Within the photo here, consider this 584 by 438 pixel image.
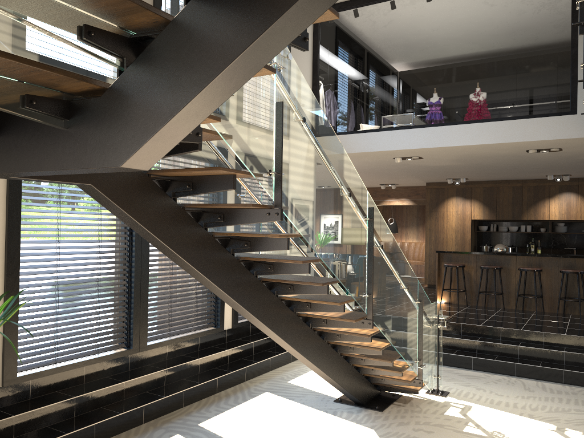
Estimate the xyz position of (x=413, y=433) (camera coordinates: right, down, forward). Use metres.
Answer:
(1.16, 1.99, 4.86)

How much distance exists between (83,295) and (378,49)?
30271mm

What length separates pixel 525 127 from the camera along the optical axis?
23.3 feet

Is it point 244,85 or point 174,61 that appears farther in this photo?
point 244,85

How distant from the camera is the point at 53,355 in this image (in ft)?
15.6

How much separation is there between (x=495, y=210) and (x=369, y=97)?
21.2 metres

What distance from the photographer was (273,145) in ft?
9.86

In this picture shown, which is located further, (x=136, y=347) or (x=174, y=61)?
(x=136, y=347)

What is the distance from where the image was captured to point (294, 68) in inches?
126

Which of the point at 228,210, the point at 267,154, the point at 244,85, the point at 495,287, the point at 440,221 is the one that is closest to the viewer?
the point at 244,85

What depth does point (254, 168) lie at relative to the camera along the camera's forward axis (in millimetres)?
2839

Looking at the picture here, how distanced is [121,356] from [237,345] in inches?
71.1

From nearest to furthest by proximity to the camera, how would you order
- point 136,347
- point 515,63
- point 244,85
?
point 244,85 < point 136,347 < point 515,63

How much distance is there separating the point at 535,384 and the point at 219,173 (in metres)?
5.67

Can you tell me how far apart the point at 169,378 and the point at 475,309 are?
19.4ft

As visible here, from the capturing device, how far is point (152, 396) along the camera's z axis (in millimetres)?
5200

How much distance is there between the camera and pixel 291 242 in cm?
515

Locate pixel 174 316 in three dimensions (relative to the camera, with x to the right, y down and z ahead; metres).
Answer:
(-1.48, 1.15, 6.39)

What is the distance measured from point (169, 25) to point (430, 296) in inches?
407

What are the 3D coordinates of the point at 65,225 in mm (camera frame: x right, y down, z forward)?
(-2263, -4, 5060)

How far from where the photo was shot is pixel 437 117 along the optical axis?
2741 centimetres

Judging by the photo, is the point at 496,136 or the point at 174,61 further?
the point at 496,136

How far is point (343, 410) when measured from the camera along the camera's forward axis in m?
5.44
